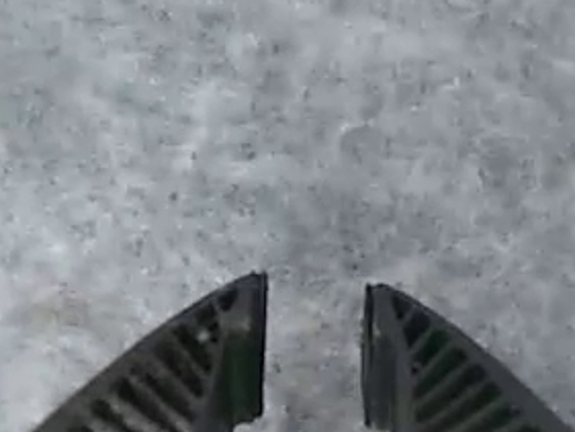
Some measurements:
> Tell me the distance from the viewpoint to point column 352, row 295.
About 16.2 cm
> Tell me the distance from the viewpoint to point column 166, row 236.
About 16.4 cm
> Tell me the distance from the viewpoint to point column 322, row 287.
About 16.2 cm
> Tell me the distance from the viewpoint to point column 7, row 46.
About 16.9 cm
> Tell me the distance from the viewpoint to point column 428, row 289.
About 16.2 cm
> Tell me the distance from the viewpoint to point column 58, row 244.
About 16.4 cm
